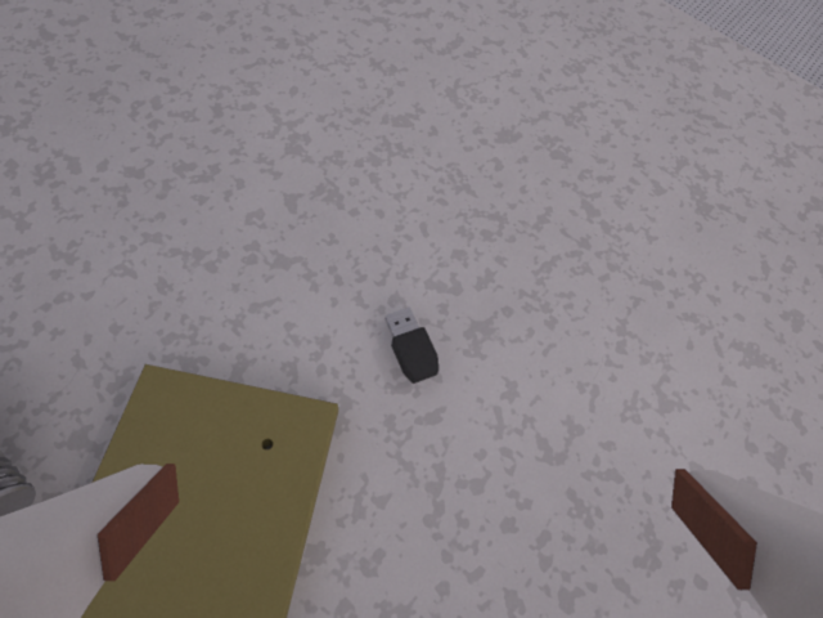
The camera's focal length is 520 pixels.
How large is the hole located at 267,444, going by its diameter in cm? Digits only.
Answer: 0.4
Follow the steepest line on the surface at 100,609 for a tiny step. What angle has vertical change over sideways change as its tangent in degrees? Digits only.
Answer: 0
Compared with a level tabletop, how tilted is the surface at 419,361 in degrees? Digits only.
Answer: 6
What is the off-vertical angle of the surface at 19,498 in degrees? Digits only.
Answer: 0
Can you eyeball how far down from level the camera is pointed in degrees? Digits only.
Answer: 63
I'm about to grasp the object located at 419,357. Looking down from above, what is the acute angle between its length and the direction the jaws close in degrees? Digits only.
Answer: 66
